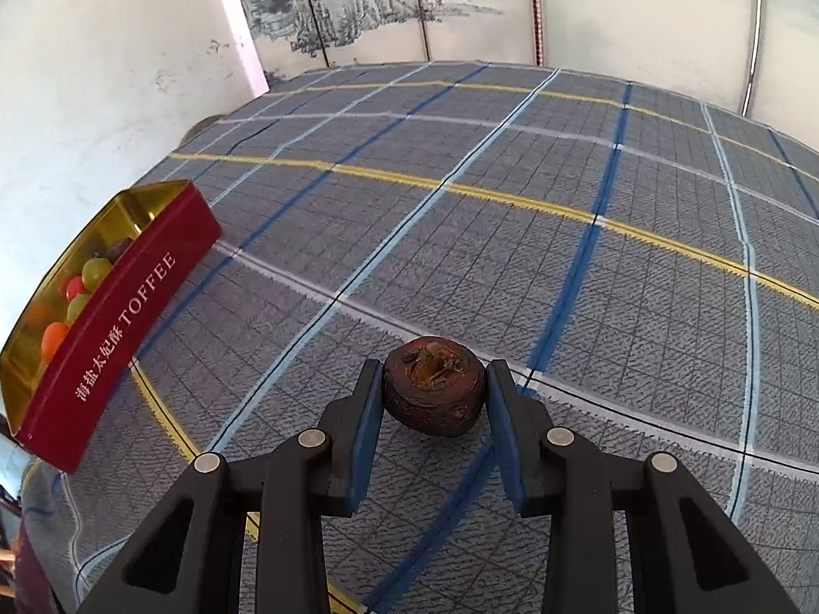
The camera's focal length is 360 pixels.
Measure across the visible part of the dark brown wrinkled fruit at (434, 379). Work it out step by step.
True size ≈ 3.3 cm
Edges: (434, 336), (434, 435)
Size in the image = 435 − 336 = 99 px
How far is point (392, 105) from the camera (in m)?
0.372
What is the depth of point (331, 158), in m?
0.297
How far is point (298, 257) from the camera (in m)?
0.208
